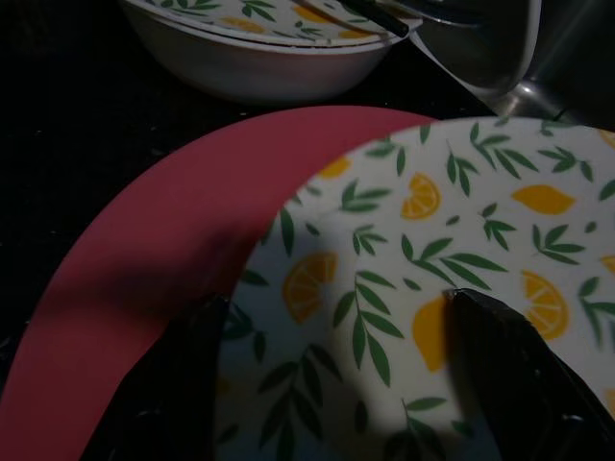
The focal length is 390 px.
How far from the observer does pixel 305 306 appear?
0.334 ft

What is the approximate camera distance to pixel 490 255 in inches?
4.81

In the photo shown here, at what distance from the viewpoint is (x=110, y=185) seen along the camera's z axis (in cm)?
13.9

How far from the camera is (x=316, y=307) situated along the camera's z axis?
0.336 feet

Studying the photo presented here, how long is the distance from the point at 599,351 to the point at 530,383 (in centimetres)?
5.3

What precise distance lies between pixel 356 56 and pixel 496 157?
0.07 metres

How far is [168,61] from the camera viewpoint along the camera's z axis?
161 mm

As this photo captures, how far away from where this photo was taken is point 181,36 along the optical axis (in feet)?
0.46

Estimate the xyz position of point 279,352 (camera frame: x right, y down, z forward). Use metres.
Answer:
(-0.008, 0.031, 0.095)

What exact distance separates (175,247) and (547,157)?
0.13 metres

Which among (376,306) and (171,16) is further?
(171,16)

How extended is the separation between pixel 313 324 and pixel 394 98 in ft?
0.48

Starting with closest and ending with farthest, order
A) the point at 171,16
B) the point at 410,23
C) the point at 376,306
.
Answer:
the point at 376,306, the point at 171,16, the point at 410,23

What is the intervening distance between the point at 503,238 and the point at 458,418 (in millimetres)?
59

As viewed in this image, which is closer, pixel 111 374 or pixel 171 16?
pixel 111 374

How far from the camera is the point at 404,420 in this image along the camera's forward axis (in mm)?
93

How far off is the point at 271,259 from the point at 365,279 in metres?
0.03

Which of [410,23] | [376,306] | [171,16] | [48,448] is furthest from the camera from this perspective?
[410,23]

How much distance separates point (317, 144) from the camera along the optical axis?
13.6 centimetres

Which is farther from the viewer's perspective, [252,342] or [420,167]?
[420,167]

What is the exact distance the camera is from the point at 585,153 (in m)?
0.14

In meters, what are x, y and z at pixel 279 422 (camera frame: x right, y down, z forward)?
(-0.007, 0.044, 0.086)

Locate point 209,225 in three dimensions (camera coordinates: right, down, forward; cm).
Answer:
(-3.1, -0.1, 11.6)
